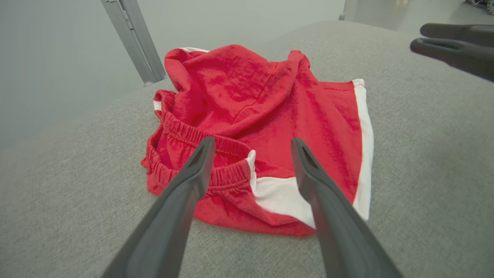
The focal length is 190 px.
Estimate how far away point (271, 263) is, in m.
0.134
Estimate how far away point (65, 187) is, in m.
0.187
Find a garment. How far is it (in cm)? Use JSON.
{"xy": [247, 89], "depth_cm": 21.9}
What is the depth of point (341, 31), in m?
0.459
